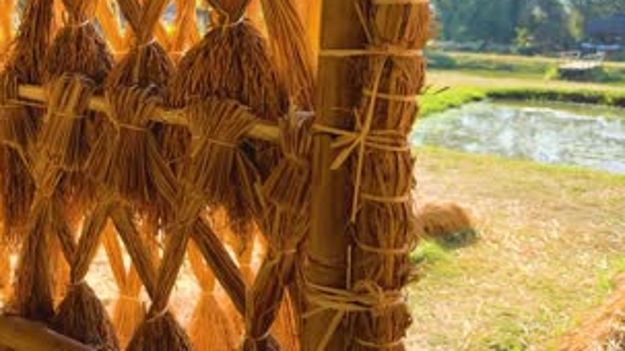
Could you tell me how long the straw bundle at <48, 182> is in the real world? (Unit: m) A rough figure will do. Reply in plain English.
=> I'd guess 0.5 metres.
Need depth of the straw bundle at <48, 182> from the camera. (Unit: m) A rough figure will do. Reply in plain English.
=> The depth is 2.3 metres.
